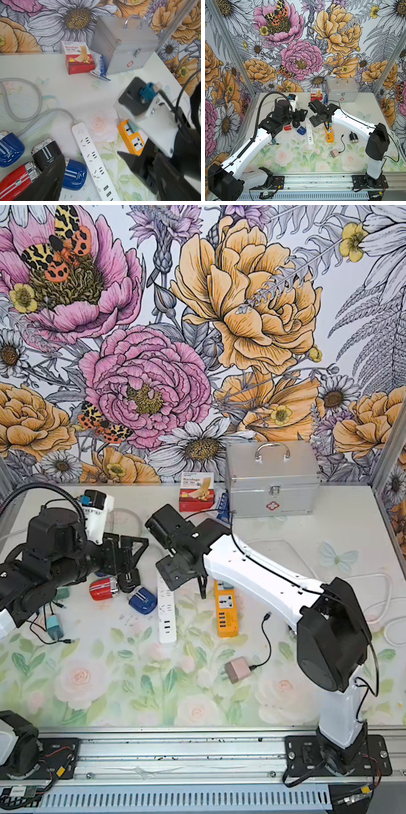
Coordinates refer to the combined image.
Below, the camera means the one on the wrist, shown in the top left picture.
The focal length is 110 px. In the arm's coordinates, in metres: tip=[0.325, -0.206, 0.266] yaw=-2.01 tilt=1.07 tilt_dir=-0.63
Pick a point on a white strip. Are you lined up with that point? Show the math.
White strip: pixel (85, 139)
Spot straight below the gripper: (80, 169)
Gap right in the picture ≈ 0.006 m
Gap up in the picture ≈ 0.071 m
Picture right, in the arm's axes = (cos(yaw), sin(yaw)) = (cos(-2.01), sin(-2.01)) = (-0.425, -0.905)
Picture up, in the arm's axes = (-sin(yaw), cos(yaw)) = (0.905, -0.425)
Move = gap right · picture right + gap up · picture up = 0.006 · (-0.425, -0.905) + 0.071 · (0.905, -0.425) = (0.062, -0.036) m
New position = tip + move = (0.325, -0.206) + (0.062, -0.036) = (0.387, -0.242) m
Distance to move = √(0.062² + (-0.036)²) = 0.072 m
Lined up (within 0.02 m)? 0.072 ≥ 0.02, so no
